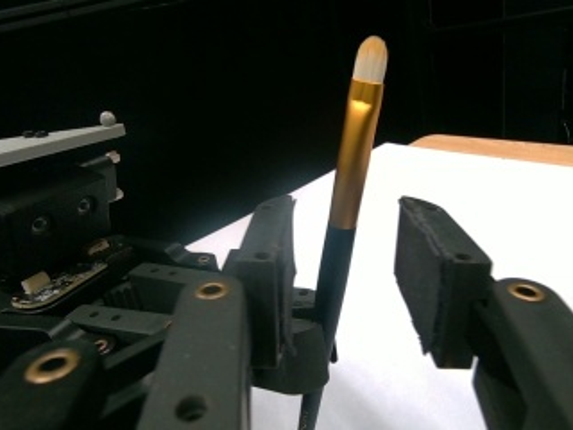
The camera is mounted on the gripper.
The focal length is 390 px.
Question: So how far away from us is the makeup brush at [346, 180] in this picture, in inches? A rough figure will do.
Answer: 4 inches

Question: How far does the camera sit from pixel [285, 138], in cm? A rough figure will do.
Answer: 122 centimetres

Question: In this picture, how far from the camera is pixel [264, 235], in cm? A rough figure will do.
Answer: 9 centimetres

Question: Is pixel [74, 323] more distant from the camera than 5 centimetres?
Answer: Yes

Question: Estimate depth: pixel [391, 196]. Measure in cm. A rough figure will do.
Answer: 45 centimetres

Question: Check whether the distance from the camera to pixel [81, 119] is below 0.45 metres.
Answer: No

